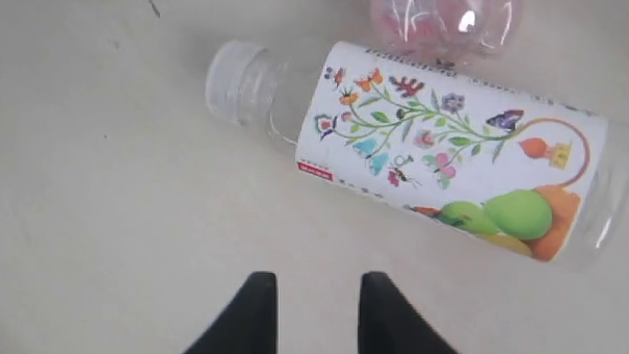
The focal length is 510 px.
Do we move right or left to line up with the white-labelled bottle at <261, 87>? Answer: Looks like left.
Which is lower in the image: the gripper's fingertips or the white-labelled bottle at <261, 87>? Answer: The gripper's fingertips are lower in the image.
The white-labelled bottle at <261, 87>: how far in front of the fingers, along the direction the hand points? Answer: 136 millimeters from the fingertips.
